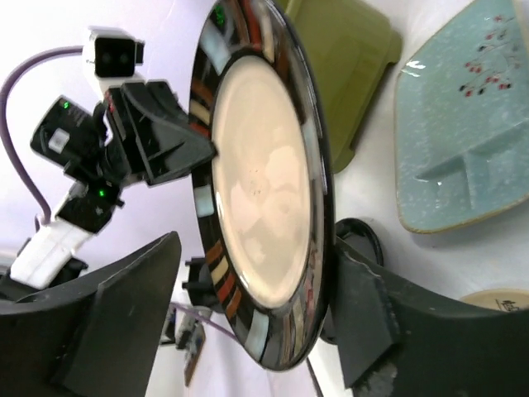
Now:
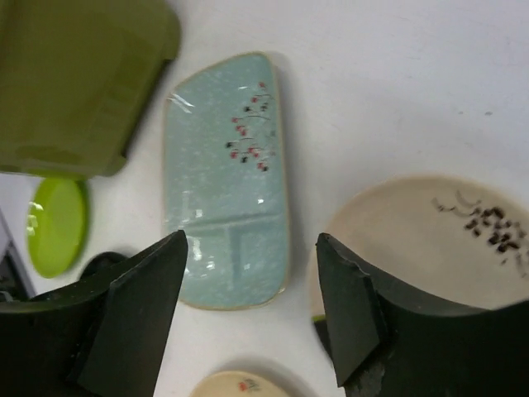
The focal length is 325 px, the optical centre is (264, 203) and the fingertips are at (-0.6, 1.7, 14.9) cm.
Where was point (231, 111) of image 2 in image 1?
[463, 59]
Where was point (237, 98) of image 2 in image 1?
[469, 45]
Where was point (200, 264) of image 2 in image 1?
[438, 198]
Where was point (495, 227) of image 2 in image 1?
out of view
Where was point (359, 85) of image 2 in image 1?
out of view
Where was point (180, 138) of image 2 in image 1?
[411, 102]
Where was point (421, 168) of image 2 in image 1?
out of view
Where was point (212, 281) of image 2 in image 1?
[454, 207]
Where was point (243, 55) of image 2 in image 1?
[473, 3]
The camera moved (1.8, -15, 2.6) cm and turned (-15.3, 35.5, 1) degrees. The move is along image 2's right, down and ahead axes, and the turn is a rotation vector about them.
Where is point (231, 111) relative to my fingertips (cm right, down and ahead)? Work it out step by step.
In image 1: (463, 59)
Lens distortion: small
With the camera's turn undone = (463, 59) rotated by (15.3, -35.5, -1) degrees = (248, -29)
Shift in y = -29 - 111 = -140 px
Pixels from centre = -29 - 203 = -232 px
Depth = (focal length * move down - pixels from centre * move ahead) / shift = (325 * (-15) - (-232) * 2.6) / (-140) = (-4875 - (-603.2)) / (-140) = -4271.8 / (-140) = 30.5 cm
Right of the camera = (x - centre x) * depth / focal length = (231 - 264) * 30.5 / 325 = -3.1 cm
Down from the camera = (y - centre y) * depth / focal length = (111 - 203) * 30.5 / 325 = -8.6 cm
Offset = (right, down, depth) - fingertips = (-3.1, -8.6, 30.5) - (-0.6, 1.7, 14.9) = (-2.5, -10.3, 15.6) cm
Between the fingers? no
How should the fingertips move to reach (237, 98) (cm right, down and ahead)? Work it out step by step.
In image 1: (469, 45)
Lens distortion: small
With the camera's turn undone = (469, 45) rotated by (15.3, -35.5, -1) degrees = (254, -43)
Shift in y = -43 - 98 = -141 px
Pixels from centre = -43 - 203 = -246 px
Depth = (focal length * move down - pixels from centre * move ahead) / shift = (325 * (-15) - (-246) * 2.6) / (-141) = (-4875 - (-639.6)) / (-141) = -4235.4 / (-141) = 30.0 cm
Right of the camera = (x - centre x) * depth / focal length = (237 - 264) * 30.0 / 325 = -2.5 cm
Down from the camera = (y - centre y) * depth / focal length = (98 - 203) * 30.0 / 325 = -9.7 cm
Offset = (right, down, depth) - fingertips = (-2.5, -9.7, 30.0) - (-0.6, 1.7, 14.9) = (-1.9, -11.4, 15.1) cm
Between the fingers? no
